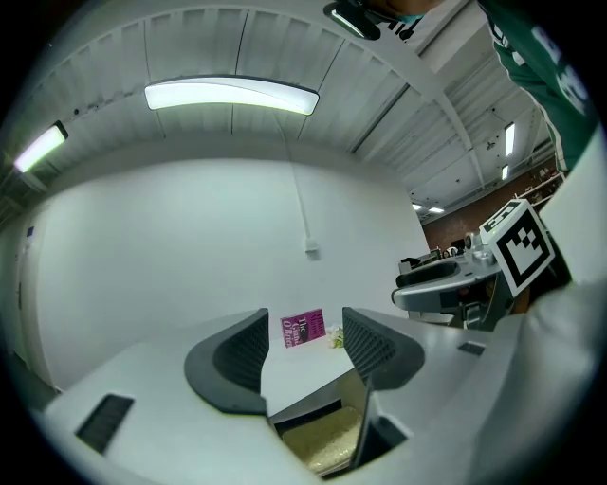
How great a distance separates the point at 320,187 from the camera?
1.261 m

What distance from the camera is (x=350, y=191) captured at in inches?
54.89

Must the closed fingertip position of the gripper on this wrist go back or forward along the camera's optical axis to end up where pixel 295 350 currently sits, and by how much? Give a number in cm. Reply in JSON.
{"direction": "forward", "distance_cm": 48.6}

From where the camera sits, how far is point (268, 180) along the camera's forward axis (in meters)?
1.095

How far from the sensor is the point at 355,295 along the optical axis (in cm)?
104.2

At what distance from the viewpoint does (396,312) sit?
1.139 m

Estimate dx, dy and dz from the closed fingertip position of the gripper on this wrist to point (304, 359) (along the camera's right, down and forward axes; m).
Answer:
(-0.006, 0.454, 0.392)

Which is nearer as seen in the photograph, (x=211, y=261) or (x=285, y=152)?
(x=211, y=261)

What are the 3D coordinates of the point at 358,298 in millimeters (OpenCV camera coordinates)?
(432, 467, 1045)

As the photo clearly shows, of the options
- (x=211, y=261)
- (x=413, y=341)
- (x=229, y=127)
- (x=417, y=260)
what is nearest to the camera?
(x=413, y=341)

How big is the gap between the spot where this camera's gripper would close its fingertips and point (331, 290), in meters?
0.949

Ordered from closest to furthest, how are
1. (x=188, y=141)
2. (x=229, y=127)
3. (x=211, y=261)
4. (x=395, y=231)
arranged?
1. (x=211, y=261)
2. (x=188, y=141)
3. (x=229, y=127)
4. (x=395, y=231)

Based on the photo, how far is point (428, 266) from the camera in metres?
0.187

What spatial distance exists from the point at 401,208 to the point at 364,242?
0.995 meters

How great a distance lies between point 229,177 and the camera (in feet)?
3.213

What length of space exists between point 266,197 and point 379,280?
1.192 metres

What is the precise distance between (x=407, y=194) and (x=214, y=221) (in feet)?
8.269

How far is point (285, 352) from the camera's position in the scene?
0.580 metres

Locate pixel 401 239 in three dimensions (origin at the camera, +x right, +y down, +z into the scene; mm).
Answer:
(1134, -11, 1483)

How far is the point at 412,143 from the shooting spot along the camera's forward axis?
153.6cm

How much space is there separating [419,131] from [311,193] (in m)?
1.815

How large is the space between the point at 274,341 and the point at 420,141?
2.857 meters

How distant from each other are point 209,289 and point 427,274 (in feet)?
3.109

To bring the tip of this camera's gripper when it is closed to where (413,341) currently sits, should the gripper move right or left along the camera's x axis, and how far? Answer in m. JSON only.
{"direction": "right", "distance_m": 0.039}

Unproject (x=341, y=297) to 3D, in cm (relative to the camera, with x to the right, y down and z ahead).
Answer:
(27.7, 42.9, 99.6)

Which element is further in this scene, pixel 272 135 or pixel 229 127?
pixel 272 135

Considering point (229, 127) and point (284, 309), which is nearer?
point (284, 309)
